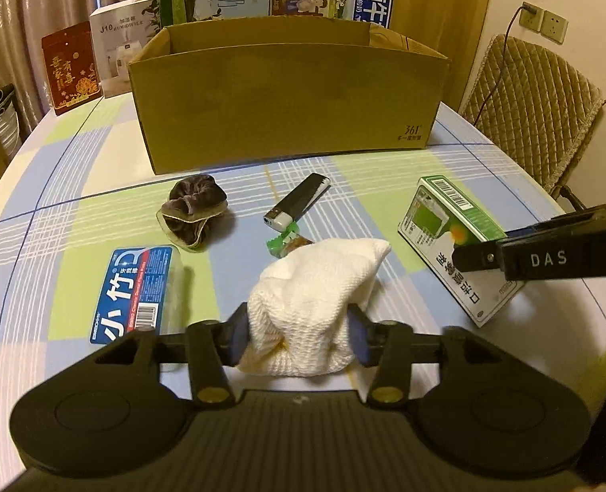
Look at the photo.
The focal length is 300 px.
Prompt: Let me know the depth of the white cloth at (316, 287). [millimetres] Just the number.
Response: 132

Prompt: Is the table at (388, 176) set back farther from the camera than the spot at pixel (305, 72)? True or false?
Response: true

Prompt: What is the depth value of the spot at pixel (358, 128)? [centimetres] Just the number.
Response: 30.9

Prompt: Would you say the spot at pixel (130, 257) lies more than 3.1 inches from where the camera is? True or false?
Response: true

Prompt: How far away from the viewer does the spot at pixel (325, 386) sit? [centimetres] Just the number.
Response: 16.8

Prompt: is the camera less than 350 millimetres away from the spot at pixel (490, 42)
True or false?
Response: false

